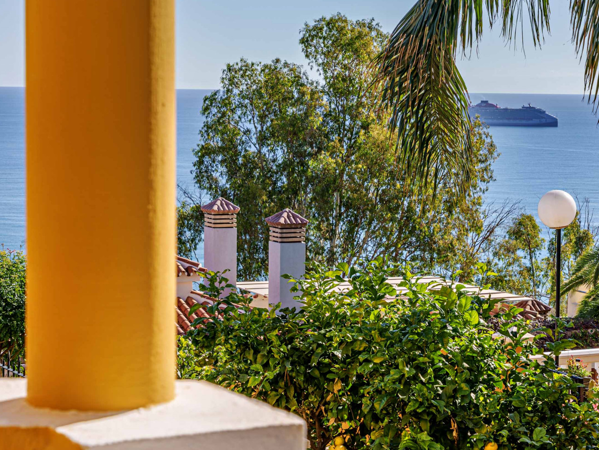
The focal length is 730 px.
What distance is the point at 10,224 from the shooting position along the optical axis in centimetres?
7524

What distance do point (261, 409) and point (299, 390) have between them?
271 centimetres

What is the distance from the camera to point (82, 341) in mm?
906

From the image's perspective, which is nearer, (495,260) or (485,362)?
(485,362)

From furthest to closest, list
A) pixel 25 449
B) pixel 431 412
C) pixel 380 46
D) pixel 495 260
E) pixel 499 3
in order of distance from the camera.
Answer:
pixel 495 260 > pixel 380 46 > pixel 499 3 > pixel 431 412 > pixel 25 449

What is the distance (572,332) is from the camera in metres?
12.6

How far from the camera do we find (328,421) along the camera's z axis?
3.53m

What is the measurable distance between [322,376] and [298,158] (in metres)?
20.5

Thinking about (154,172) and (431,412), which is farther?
(431,412)

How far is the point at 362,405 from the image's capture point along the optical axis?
10.8 feet

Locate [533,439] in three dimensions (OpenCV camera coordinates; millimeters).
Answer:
(1013, 927, 3115)

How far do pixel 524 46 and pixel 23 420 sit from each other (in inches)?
203

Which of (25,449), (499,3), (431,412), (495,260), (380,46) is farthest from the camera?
(495,260)

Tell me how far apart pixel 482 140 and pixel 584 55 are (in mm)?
18612

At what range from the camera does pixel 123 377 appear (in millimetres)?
912

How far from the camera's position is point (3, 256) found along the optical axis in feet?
30.8

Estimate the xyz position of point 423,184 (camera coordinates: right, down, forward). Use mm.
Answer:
(1060, -344, 6194)

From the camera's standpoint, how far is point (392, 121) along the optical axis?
6224 mm

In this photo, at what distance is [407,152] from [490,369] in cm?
319

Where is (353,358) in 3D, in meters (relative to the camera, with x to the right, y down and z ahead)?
(0.26, 0.64, 3.45)

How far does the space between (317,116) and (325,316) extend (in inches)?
787

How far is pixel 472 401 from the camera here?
3196 millimetres

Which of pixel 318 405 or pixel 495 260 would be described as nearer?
pixel 318 405
